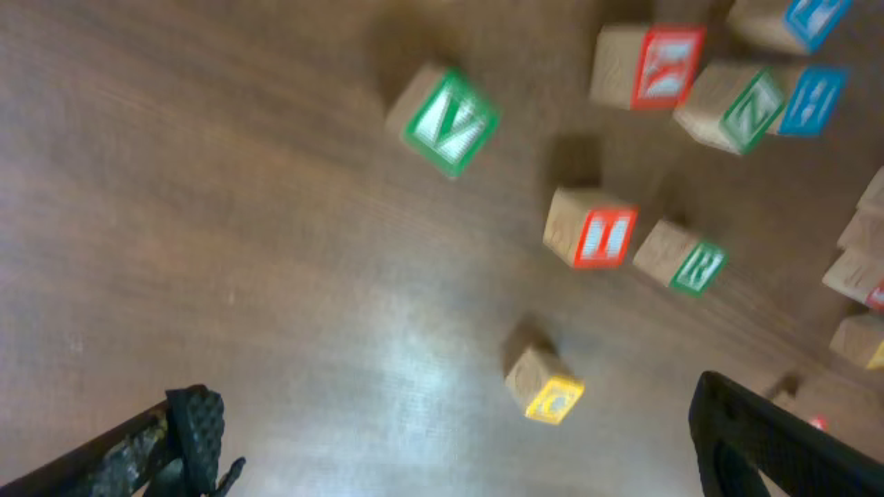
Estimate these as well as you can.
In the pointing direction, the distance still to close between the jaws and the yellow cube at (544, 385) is 12.8 centimeters.
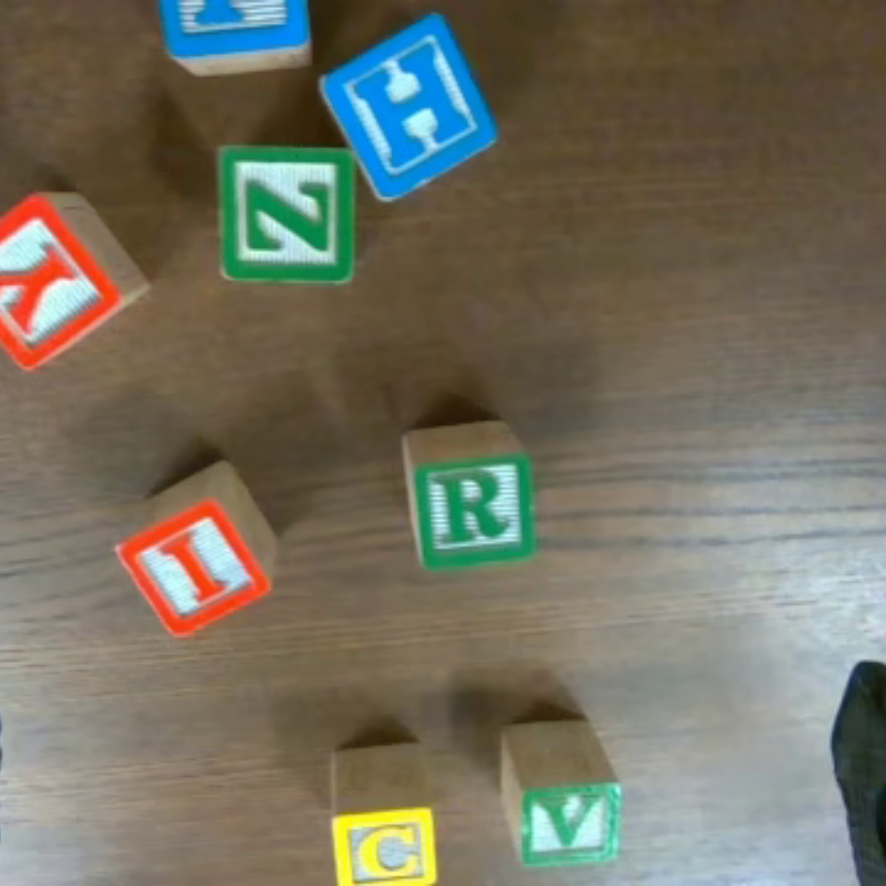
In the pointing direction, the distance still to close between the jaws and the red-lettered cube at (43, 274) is 11.0 centimeters.
